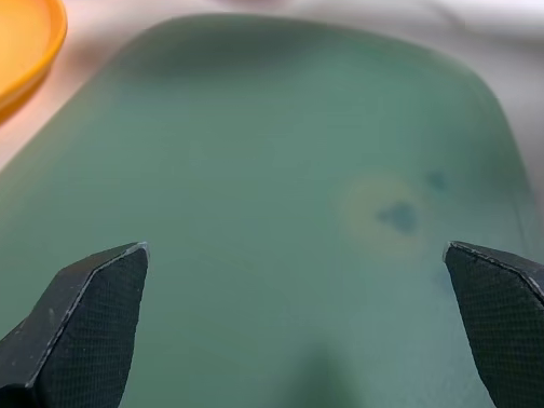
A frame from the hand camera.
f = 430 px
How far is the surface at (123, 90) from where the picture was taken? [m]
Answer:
It's roughly 0.213 m from the lens.
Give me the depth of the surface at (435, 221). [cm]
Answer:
The surface at (435, 221) sits about 16.7 cm away.
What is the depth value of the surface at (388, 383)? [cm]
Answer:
I'd estimate 11.9 cm.
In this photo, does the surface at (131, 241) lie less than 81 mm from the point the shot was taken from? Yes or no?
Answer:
no
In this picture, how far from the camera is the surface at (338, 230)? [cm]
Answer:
15.8 cm, roughly.
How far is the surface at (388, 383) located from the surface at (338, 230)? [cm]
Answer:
Somewhere around 5.7 cm.
